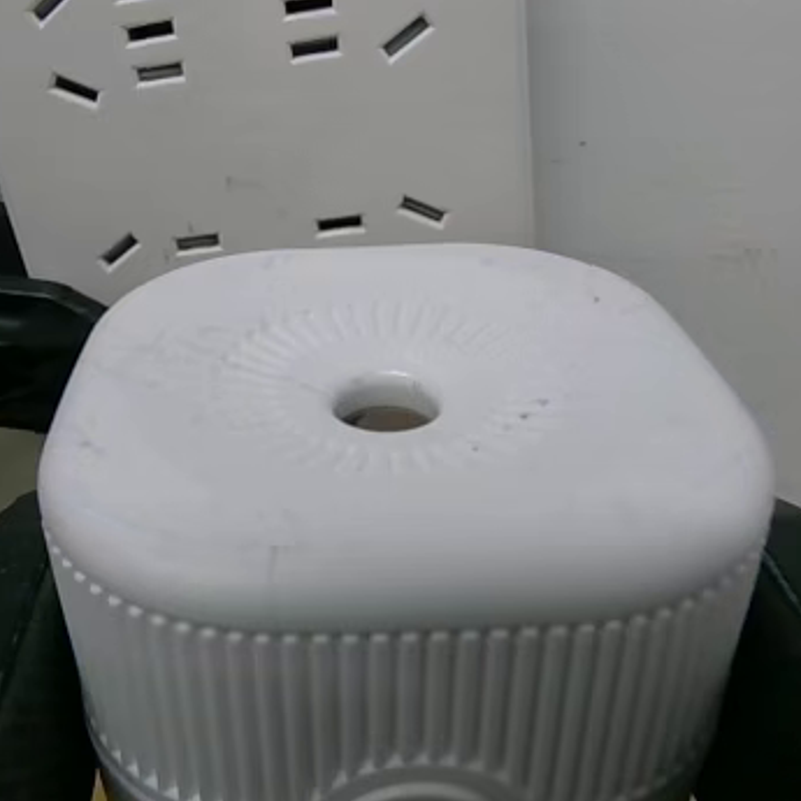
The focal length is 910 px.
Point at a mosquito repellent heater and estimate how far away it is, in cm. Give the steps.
Pixel: (402, 458)
Edges: (61, 600), (753, 600)
Apparent size = 753 - 61 = 692 px
True size: about 5.2 cm
Distance from the camera = focal length * true size / apparent size = 910 * 5.2 / 692 = 6.8 cm
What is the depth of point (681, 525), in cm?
6.1
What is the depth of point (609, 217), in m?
0.176
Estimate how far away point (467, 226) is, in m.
0.142
